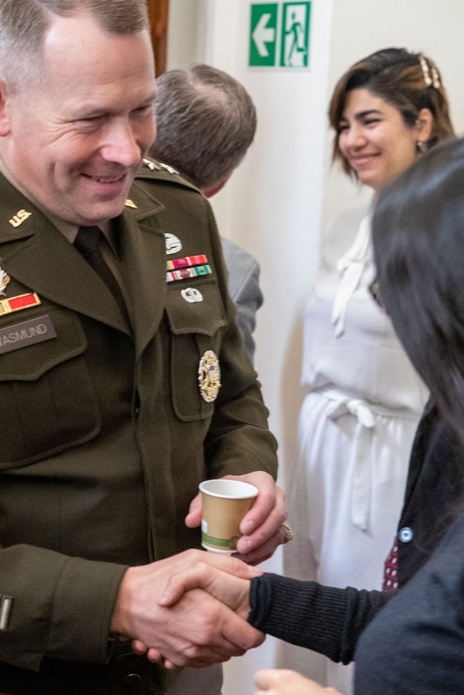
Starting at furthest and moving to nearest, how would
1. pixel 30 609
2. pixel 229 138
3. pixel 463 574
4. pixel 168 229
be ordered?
pixel 229 138
pixel 168 229
pixel 30 609
pixel 463 574

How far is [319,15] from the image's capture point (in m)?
3.24

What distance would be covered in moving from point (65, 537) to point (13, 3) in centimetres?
74

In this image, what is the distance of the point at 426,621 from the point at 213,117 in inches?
75.0

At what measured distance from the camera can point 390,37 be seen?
323 cm

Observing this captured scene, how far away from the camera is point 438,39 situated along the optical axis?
3.25m

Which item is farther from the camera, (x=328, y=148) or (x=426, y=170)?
(x=328, y=148)

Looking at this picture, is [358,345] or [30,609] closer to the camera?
[30,609]

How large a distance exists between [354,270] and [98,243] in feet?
4.05

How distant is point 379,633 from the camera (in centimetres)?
125

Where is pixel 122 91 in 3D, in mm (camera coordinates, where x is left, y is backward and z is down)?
(147, -1755, -345)

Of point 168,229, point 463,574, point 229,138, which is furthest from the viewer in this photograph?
point 229,138

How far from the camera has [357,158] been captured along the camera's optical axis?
3.10 meters

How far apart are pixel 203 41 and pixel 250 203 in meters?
0.51

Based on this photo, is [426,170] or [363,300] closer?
[426,170]

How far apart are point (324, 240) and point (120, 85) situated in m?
1.55

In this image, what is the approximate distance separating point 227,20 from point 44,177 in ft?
6.57

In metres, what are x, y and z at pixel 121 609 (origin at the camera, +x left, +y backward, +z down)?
(0.14, -1.66, 0.33)

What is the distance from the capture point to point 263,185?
11.7 ft

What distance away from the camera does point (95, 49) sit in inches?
68.2

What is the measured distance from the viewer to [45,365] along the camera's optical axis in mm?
1741

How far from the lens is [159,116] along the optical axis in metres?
2.94

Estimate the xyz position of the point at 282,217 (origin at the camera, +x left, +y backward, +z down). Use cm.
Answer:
(-13, -347, -34)
